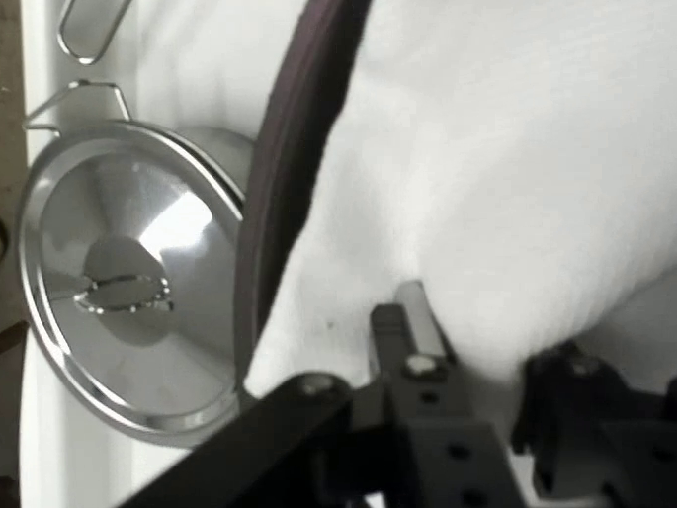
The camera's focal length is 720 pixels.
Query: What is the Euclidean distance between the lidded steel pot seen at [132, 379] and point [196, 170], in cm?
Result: 7.8
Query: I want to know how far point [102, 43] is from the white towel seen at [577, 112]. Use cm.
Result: 17.5
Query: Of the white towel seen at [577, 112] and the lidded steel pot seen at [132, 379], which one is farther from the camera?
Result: lidded steel pot
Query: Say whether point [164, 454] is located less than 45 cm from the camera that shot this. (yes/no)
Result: yes
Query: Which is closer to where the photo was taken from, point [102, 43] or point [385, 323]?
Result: point [385, 323]
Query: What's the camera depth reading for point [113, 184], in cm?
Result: 21.5
